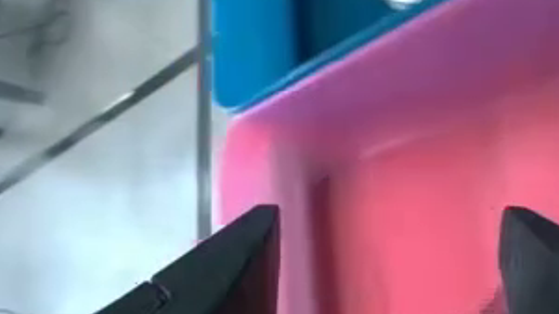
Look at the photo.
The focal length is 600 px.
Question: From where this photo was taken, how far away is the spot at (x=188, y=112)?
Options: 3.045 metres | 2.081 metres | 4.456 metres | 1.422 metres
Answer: 2.081 metres

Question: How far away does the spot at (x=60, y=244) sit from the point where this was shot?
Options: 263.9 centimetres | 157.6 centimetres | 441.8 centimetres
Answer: 263.9 centimetres

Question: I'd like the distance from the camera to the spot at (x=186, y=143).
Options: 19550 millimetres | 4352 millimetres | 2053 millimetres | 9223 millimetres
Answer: 2053 millimetres

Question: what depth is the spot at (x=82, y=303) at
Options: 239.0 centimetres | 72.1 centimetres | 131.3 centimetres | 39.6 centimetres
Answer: 239.0 centimetres

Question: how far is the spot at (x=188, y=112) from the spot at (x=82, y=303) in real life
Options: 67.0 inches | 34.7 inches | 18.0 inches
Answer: 34.7 inches

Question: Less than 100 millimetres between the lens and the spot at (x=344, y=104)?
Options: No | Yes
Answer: No

